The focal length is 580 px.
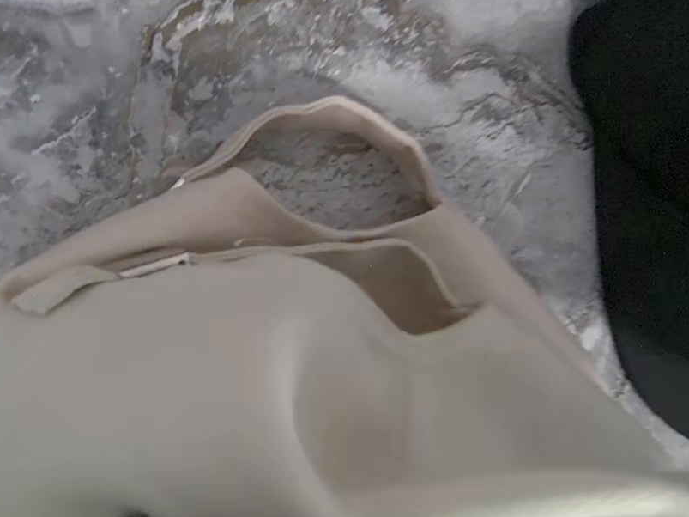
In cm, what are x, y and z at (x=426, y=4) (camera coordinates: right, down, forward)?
(2.8, -8.9, 22.3)

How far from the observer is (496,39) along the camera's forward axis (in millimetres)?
240

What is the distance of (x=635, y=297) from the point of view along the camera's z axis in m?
0.271

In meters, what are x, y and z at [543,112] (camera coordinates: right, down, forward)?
(0.077, -0.056, 0.253)

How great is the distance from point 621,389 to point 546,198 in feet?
0.275

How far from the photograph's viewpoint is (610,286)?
26.9cm

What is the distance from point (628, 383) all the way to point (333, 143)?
0.543 feet

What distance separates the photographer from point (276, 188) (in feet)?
0.629

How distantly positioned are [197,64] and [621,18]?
16.4 centimetres

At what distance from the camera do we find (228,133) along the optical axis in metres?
0.183

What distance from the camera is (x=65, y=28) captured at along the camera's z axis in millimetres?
156

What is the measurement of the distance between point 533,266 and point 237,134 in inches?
5.22

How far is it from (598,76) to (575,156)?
30 mm

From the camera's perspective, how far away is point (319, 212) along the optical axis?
0.656ft

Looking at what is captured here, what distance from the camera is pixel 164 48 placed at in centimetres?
17.2

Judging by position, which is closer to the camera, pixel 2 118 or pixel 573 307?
pixel 2 118

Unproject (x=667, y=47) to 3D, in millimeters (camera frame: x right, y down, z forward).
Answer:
(113, -72, 235)

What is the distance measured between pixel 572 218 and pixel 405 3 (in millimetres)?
109

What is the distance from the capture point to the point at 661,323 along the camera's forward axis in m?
0.276
